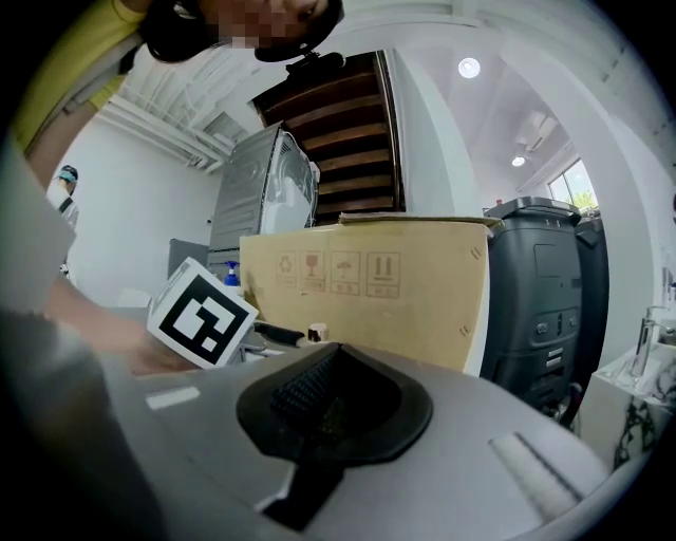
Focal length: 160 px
From the camera's point of view, which is nearer: the point at [376, 308] or the point at [420, 156]? Answer: the point at [376, 308]
What's the length of the vector from the point at [420, 156] to the point at [376, 308]? No need to be exact. Answer: approximately 97cm
Work out how far the point at [437, 149] is from the point at [331, 209]. No need to be exact. Answer: approximately 173cm
Could you tell me how far apart the point at [448, 138] and the point at [453, 155] really are? No need to be exact. Answer: approximately 8cm
